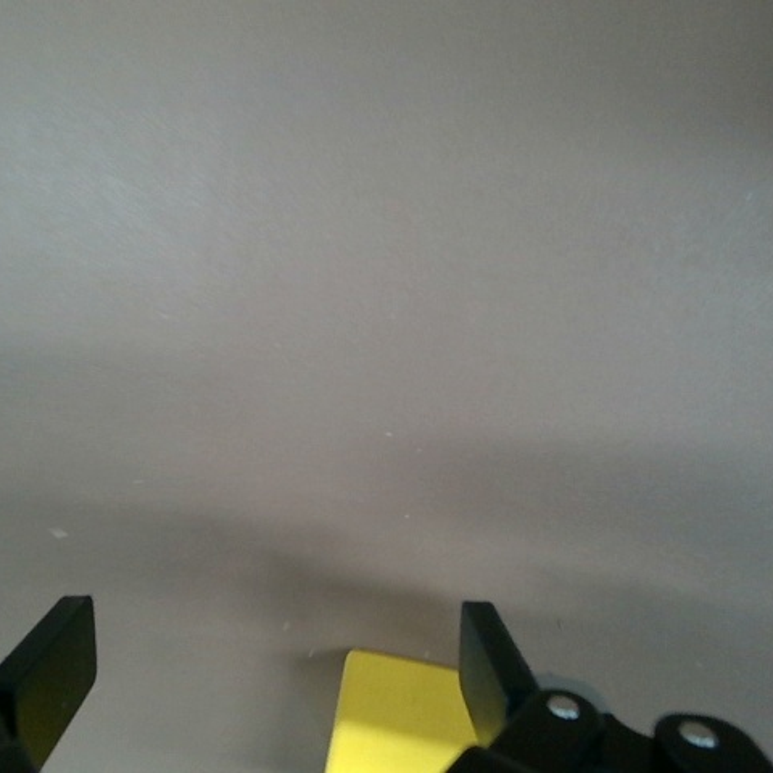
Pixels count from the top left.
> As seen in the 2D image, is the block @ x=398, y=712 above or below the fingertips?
below
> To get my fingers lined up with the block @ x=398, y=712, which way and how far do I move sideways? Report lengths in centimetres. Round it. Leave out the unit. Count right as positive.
4
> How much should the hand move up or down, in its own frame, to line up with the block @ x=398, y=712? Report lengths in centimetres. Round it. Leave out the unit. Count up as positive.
-6
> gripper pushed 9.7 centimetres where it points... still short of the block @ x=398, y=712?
no
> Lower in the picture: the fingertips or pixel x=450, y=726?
pixel x=450, y=726
